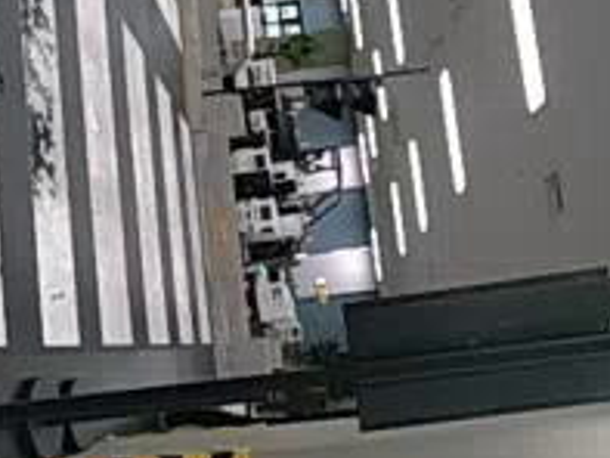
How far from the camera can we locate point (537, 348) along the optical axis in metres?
1.65

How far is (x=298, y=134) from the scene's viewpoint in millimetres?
8065

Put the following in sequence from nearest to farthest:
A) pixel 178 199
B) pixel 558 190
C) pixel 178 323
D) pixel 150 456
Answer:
pixel 150 456 → pixel 558 190 → pixel 178 323 → pixel 178 199

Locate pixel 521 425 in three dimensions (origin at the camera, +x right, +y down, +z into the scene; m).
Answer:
(0.756, 0.693, 2.382)

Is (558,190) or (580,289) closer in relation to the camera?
(580,289)

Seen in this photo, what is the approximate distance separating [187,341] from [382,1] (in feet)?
14.02

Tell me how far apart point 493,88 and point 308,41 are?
2.90 m

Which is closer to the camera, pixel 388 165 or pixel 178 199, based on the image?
pixel 178 199

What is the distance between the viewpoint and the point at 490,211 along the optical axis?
5.95 meters

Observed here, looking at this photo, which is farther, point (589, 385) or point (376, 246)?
point (376, 246)

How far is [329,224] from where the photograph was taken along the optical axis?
8.19 metres

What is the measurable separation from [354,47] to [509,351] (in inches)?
255.48

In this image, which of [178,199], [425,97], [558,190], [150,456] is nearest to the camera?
[150,456]

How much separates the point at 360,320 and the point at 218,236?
18.887 ft

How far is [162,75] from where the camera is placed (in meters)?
5.71

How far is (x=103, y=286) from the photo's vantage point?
11.314ft

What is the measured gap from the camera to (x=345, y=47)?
25.601 ft

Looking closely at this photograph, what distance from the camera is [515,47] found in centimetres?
497.2

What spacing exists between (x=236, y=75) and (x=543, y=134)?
4072 millimetres

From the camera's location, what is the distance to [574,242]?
4.26m

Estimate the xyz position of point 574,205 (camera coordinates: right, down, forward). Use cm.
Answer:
(161.2, -13.3, 421.9)

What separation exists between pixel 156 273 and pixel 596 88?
292.7 centimetres

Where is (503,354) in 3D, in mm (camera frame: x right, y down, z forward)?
(476, 306, 1654)
